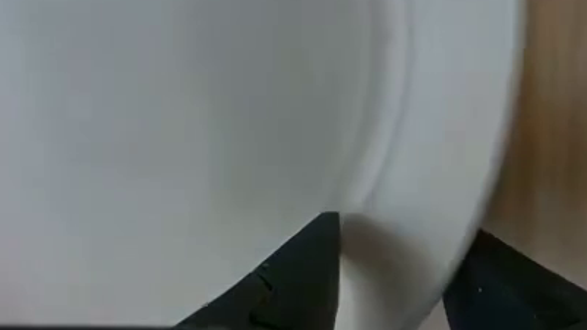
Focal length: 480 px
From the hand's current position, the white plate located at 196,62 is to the left.
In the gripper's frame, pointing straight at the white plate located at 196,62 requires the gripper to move up.
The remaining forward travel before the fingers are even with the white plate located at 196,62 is 1.6 cm.
